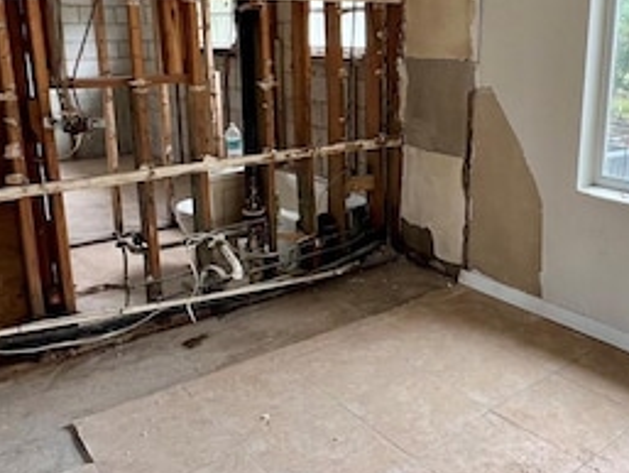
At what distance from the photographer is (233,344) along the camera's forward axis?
3.50 m

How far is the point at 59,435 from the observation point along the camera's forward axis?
2.84 metres

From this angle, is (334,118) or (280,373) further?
(334,118)

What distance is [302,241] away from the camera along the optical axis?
4.20 metres

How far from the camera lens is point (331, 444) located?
260 centimetres

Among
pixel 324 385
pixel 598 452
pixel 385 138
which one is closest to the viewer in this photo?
pixel 598 452

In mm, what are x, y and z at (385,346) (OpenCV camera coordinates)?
(407, 560, 3338)

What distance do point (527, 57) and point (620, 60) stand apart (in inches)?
20.6

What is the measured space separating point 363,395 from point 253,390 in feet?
1.66

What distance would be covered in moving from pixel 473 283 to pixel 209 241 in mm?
1663

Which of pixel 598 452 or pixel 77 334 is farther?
pixel 77 334

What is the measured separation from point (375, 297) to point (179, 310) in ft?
3.80

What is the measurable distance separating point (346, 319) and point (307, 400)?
860 mm

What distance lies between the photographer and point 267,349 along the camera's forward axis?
342 centimetres

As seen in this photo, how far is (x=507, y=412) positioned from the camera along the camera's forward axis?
8.92ft

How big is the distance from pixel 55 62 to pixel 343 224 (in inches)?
79.2

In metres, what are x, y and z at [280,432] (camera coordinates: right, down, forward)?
(-0.10, 0.78, 2.70)

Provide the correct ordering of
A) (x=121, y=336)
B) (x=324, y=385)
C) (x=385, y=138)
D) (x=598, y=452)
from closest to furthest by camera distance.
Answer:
1. (x=598, y=452)
2. (x=324, y=385)
3. (x=121, y=336)
4. (x=385, y=138)

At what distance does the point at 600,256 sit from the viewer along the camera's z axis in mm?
3160

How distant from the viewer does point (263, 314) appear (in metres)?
3.85

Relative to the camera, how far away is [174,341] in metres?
3.58

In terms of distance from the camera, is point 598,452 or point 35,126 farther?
point 35,126

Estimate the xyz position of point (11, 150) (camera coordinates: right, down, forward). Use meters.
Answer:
(-1.37, -0.42, 3.16)
